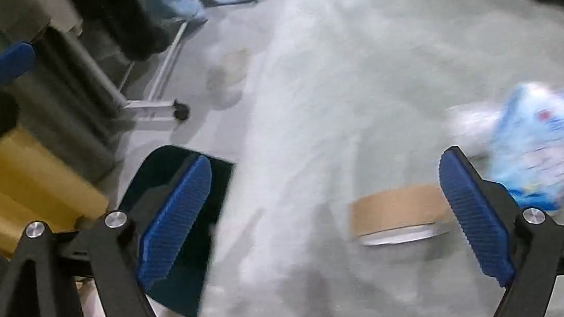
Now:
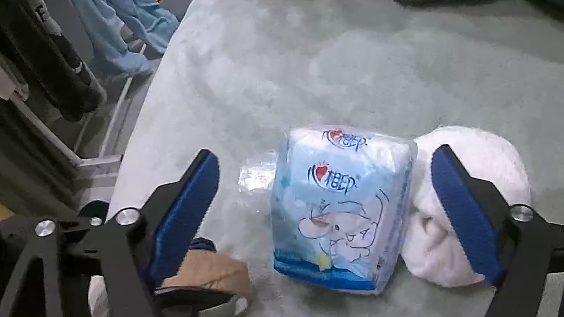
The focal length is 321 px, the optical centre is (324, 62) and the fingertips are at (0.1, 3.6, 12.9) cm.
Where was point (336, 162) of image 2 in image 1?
[554, 110]
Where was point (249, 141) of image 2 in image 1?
[430, 93]
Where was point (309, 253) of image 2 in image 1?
[519, 182]
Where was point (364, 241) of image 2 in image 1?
[560, 170]
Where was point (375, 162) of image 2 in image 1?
out of view
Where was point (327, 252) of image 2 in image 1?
[533, 180]
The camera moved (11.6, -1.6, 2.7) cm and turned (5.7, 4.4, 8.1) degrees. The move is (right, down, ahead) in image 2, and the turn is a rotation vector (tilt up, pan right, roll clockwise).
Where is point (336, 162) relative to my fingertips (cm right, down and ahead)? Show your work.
Same point in image 1: (554, 110)
Lens distortion: too large to triangulate
Depth by eye: about 12.4 cm
Right of the camera = (x - centre x) * depth / focal length = (336 - 324) * 12.4 / 321 = 0.5 cm
Down from the camera = (y - centre y) * depth / focal length = (162 - 62) * 12.4 / 321 = 3.9 cm
From the fingertips = (right, down, depth) - fingertips = (0.5, 3.9, 12.4) - (0.1, 3.6, 12.9) = (0.4, 0.3, -0.5) cm
Between the fingers? yes
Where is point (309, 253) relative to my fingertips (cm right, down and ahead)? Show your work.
Same point in image 1: (519, 182)
Lens distortion: too large to triangulate
Depth by eye: about 12.1 cm
Right of the camera: about -0.7 cm
Down from the camera: about 8.2 cm
From the fingertips = (right, down, depth) - fingertips = (-0.7, 8.2, 12.1) - (0.1, 3.6, 12.9) = (-0.8, 4.6, -0.8) cm
Between the fingers? no
